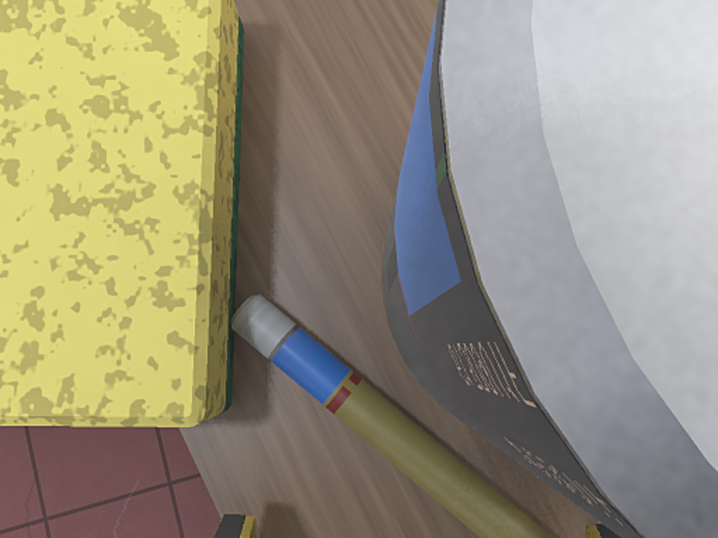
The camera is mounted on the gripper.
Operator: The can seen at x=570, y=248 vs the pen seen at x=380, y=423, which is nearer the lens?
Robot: The can.
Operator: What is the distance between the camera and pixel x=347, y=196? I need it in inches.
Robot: 5.6 in.
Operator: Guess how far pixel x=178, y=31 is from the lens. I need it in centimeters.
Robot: 11.9 cm.
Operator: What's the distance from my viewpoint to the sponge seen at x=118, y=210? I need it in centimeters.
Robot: 11.5 cm.
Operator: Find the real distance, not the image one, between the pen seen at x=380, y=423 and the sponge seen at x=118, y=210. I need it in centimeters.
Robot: 6.6 cm.
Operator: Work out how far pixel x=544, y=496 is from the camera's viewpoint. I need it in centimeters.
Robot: 13.4 cm.
